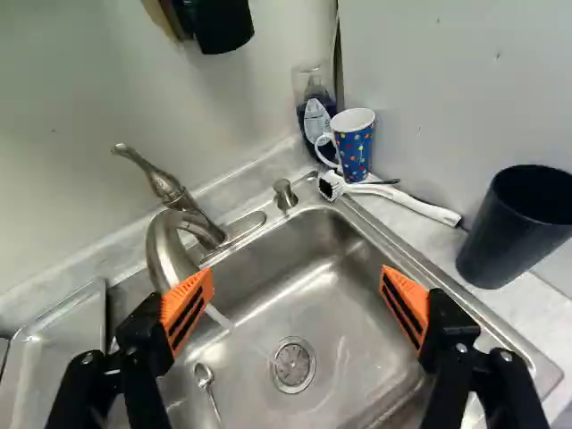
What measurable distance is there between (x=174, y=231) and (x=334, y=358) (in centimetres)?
44.7

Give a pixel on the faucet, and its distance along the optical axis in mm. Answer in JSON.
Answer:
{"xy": [168, 246], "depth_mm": 242}

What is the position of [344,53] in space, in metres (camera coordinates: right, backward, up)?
(0.098, -0.415, 0.334)

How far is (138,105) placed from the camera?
1.202 feet

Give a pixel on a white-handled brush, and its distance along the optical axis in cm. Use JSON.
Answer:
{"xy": [407, 201], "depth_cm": 42.6}

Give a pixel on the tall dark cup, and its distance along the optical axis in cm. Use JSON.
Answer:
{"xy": [514, 231], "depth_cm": 21.6}

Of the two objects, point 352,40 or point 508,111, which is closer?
point 508,111

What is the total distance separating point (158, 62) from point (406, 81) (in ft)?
1.326

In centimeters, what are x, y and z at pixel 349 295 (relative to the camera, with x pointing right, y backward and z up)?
(14.3, -56.0, -19.0)

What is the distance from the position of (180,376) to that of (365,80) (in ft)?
2.495

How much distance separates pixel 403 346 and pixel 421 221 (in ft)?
0.889

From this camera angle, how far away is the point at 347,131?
16.11 inches

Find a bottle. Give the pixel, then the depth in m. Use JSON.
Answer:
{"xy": [315, 117], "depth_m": 0.462}

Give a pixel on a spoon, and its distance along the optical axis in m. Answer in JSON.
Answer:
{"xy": [206, 380], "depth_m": 0.502}

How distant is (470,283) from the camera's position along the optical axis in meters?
0.325

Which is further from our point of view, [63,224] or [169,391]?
[169,391]

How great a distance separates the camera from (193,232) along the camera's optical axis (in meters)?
0.400

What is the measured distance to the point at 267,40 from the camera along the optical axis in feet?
1.312

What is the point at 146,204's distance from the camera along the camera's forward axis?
0.472 m

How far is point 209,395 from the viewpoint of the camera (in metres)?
0.491

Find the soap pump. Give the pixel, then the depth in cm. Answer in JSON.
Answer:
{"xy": [284, 193], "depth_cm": 49.4}

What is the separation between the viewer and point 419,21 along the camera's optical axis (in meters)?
0.273

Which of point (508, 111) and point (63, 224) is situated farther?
point (63, 224)
